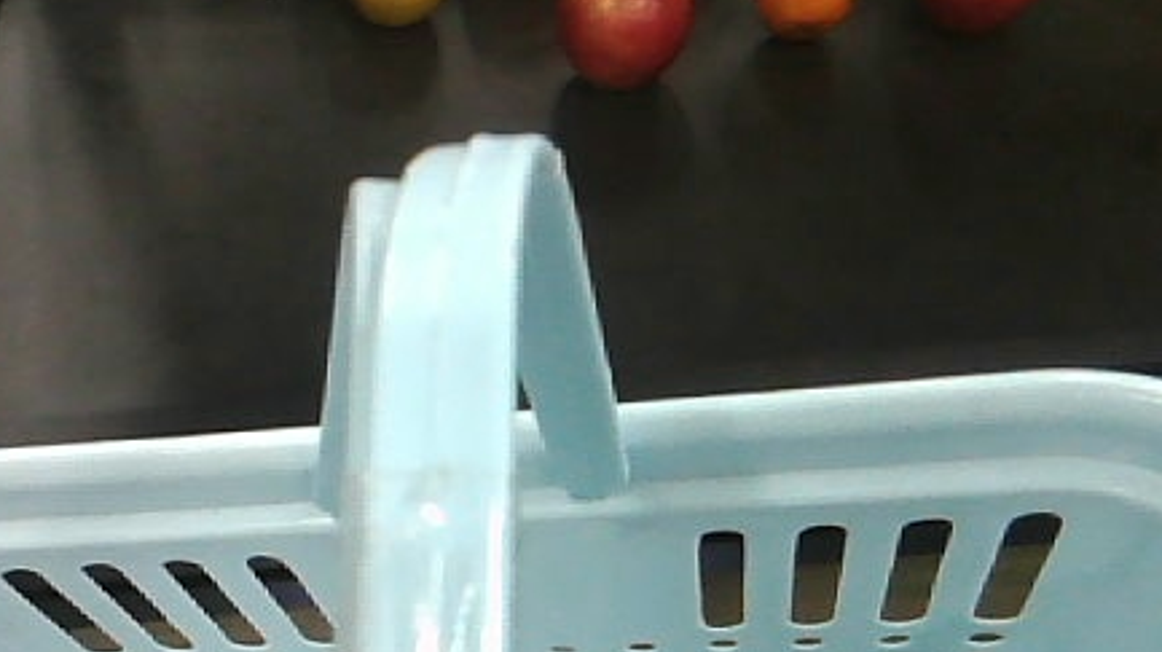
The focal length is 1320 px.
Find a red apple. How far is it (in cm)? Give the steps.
Location: (626, 6)
Edges: (562, 21), (691, 21)
Apparent size = 691 - 562 = 129 px
Physical size ≈ 9.0 cm
Depth = focal length * physical size / apparent size = 1320 * 9.0 / 129 = 92.1 cm
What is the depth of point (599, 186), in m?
0.874
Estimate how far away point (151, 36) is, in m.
1.037
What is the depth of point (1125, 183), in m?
0.865
